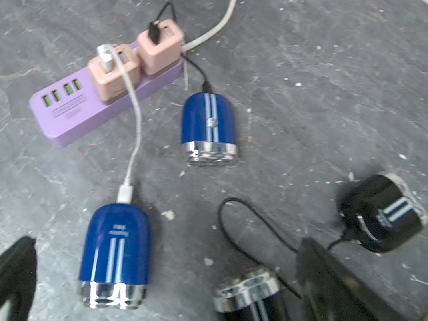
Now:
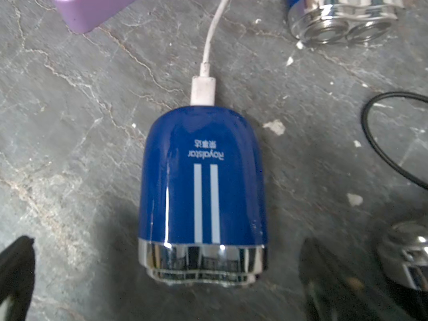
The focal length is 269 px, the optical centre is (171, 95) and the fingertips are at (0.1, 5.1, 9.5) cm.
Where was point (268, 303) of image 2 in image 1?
out of view
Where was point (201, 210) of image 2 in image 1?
[112, 264]
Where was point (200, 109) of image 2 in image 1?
[121, 205]
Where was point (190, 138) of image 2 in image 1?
[111, 223]
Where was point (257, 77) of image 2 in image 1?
[162, 182]
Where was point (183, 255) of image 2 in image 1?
[98, 289]
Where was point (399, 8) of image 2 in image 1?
[233, 155]
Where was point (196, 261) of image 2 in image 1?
[105, 292]
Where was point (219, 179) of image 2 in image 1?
[124, 247]
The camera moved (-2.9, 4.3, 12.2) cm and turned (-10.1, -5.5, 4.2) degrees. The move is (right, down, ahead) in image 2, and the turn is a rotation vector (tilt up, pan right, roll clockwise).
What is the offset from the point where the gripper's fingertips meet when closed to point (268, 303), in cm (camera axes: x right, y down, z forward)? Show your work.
In image 1: out of view, so can't triangulate
Estimated depth ≈ 12.8 cm
Right of the camera ≈ 4.6 cm
Down from the camera ≈ 9.3 cm
From the fingertips = (right, down, depth) − fingertips = (4.6, 9.3, 12.8) − (0.1, 5.1, 9.5) = (4.5, 4.2, 3.3) cm
Is that point where the fingertips would close? no
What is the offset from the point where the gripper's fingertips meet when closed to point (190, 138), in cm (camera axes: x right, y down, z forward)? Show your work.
In image 1: (111, 223)
Lens distortion: small
Without the rotation = (111, 223) rotated by (10.1, 5.5, -4.2) degrees = (148, 170)
Parallax in x = 148 − 190 = -42 px
Pixels from centre = 148 − 171 = -23 px
Depth = (focal length × move right − pixels from centre × move ahead) / parallax = (269 × (-2.9) − (-23) × 12.2) / (-42) = (-780.1 − (-280.6)) / (-42) = -499.5 / (-42) = 11.9 cm
Right of the camera = (x − centre x) × depth / focal length = (190 − 171) × 11.9 / 269 = 0.8 cm
Down from the camera = (y − centre y) × depth / focal length = (138 − 95) × 11.9 / 269 = 1.9 cm
From the fingertips = (right, down, depth) − fingertips = (0.8, 1.9, 11.9) − (0.1, 5.1, 9.5) = (0.7, -3.2, 2.4) cm
Is that point where the fingertips would close? no
